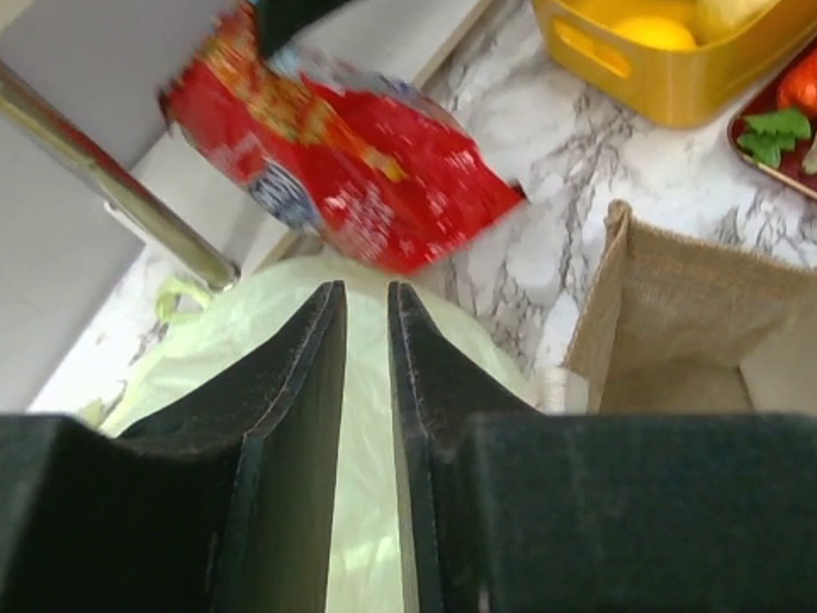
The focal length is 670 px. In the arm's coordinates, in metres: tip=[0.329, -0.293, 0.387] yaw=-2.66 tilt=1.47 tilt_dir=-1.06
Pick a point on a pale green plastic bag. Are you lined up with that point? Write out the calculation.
Pale green plastic bag: at (231, 342)
Going straight down, the gripper lands at: (549, 532)
Offset right in the image ≈ -0.147 m
Offset up in the image ≈ 0.082 m
Image right, in the arm's axes = (cos(yaw), sin(yaw)) = (cos(-2.66), sin(-2.66)) = (-0.886, -0.463)
Image up, in the arm's axes = (-sin(yaw), cos(yaw)) = (0.463, -0.886)
Move = offset right × image right + offset up × image up = -0.147 × (-0.886, -0.463) + 0.082 × (0.463, -0.886) = (0.168, -0.005) m
New position = tip + move = (0.329, -0.293) + (0.168, -0.005) = (0.497, -0.298) m
Distance to move = √(0.168² + (-0.005)²) = 0.168 m
Lined up (within 0.02 m)? 0.168 ≥ 0.02, so no
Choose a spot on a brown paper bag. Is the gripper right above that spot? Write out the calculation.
Brown paper bag: at (688, 308)
Going straight down, the gripper lands at: (549, 532)
Offset right in the image ≈ 0.092 m
Offset up in the image ≈ 0.061 m
Image right, in the arm's axes = (cos(yaw), sin(yaw)) = (cos(-2.66), sin(-2.66)) = (-0.886, -0.463)
Image up, in the arm's axes = (-sin(yaw), cos(yaw)) = (0.463, -0.886)
Move = offset right × image right + offset up × image up = 0.092 × (-0.886, -0.463) + 0.061 × (0.463, -0.886) = (-0.053, -0.097) m
New position = tip + move = (0.329, -0.293) + (-0.053, -0.097) = (0.276, -0.390) m
Distance to move = √((-0.053)² + (-0.097)²) = 0.111 m
Lined up (within 0.02 m)? 0.111 ≥ 0.02, so no
